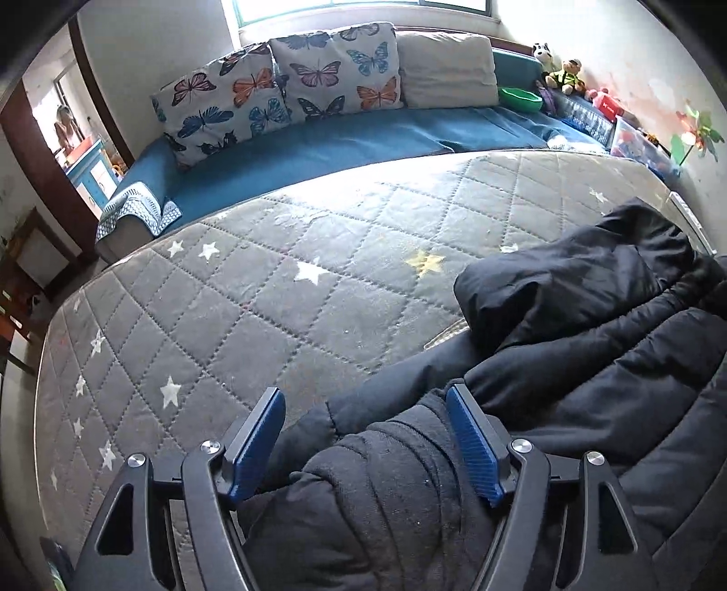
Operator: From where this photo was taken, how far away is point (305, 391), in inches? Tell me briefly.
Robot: The distance between the lens and point (305, 391) is 6.7 in.
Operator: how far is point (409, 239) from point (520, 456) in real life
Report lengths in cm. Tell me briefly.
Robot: The distance from point (520, 456) to point (409, 239) is 19.3 cm.
